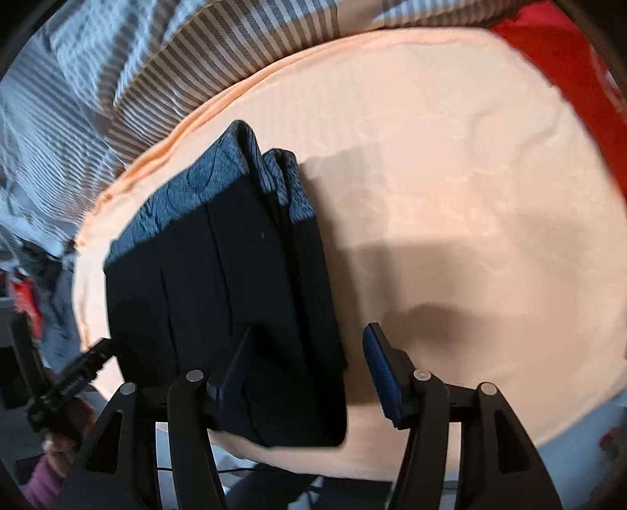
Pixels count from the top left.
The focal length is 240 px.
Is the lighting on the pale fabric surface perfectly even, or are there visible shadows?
There are visible shadows
What's the distance to the spot at pixel (x=477, y=212) from the camera position? (in meters)
Approximately 0.152 meters.
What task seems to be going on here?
Folding or handling clothes
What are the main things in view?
Gripper jaws, folded dark garment, peach sheet, striped fabric, red fabric
Please tell me the depth of the pants at (x=231, y=283) as seen from the camera. (in meters)
0.131 meters.
What's the distance to the spot at pixel (x=504, y=358) from the camera position? (in meters)
I'd estimate 0.138 meters.
